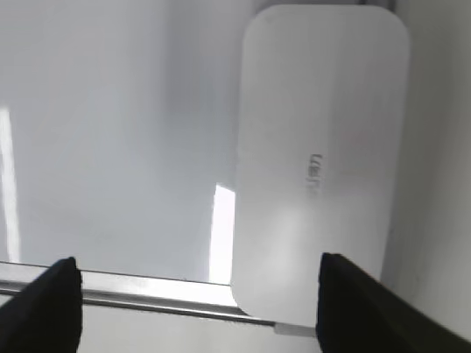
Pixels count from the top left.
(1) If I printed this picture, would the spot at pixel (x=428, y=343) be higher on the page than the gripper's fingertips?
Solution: no
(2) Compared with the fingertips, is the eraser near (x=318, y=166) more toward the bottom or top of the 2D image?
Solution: top
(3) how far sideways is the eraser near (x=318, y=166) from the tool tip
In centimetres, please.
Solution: right 5.1 cm
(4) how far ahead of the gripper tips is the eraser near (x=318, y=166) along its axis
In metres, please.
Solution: 0.064 m
